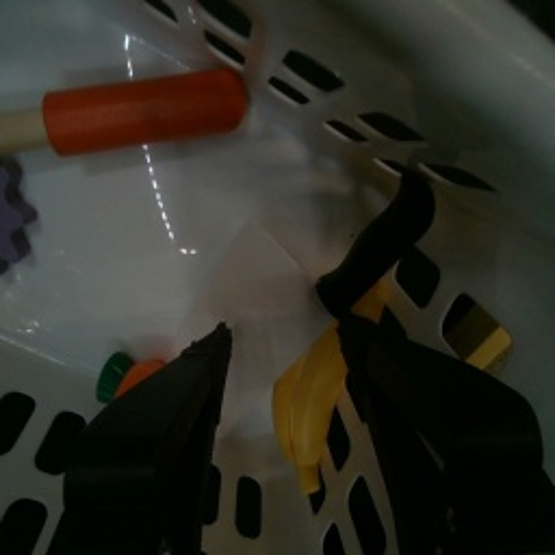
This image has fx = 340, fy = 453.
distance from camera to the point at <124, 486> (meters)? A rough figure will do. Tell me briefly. Roughly 0.07 metres from the viewpoint.
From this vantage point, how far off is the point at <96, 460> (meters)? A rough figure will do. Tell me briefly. Roughly 0.07 metres.
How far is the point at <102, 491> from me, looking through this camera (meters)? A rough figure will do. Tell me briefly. Somewhere near 0.07 metres.
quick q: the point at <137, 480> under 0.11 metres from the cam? Yes.
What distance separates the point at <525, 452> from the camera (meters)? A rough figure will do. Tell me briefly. Looks like 0.07 metres.
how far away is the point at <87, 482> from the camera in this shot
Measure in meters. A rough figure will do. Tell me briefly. Close to 0.07 metres.
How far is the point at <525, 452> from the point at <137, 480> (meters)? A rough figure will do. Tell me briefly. Somewhere around 0.08 metres.
